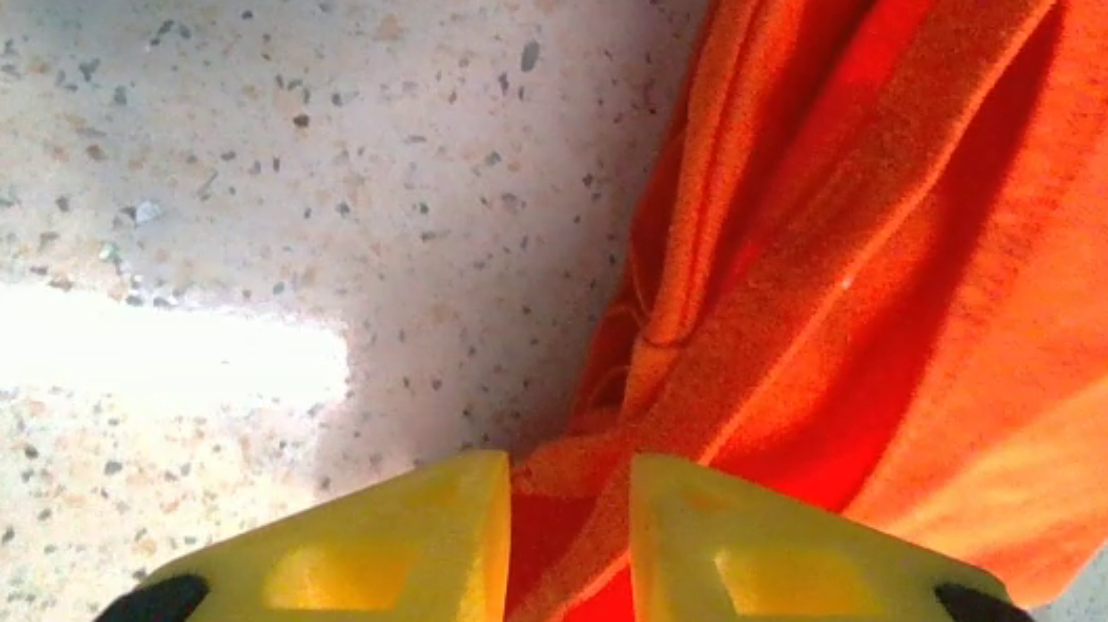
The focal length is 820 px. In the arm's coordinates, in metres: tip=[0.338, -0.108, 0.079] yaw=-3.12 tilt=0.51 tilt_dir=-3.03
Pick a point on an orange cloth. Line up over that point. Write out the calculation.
Orange cloth: at (896, 312)
Going straight down, the gripper lands at: (385, 247)
Error right in the image ~ 0.094 m
Error up in the image ~ -0.022 m
Image right, in the arm's axes = (cos(yaw), sin(yaw)) = (cos(-3.12), sin(-3.12)) = (-1.000, -0.022)
Image up, in the arm's axes = (-sin(yaw), cos(yaw)) = (0.022, -1.000)
Move = error right * image right + error up * image up = 0.094 * (-1.000, -0.022) + (-0.022) * (0.022, -1.000) = (-0.094, 0.020) m
Target = tip + move = (0.338, -0.108) + (-0.094, 0.020) = (0.244, -0.088) m
Distance to move = sqrt((-0.094)**2 + 0.020**2) = 0.096 m
Lined up already (within 0.02 m)? 0.096 >= 0.02, so no
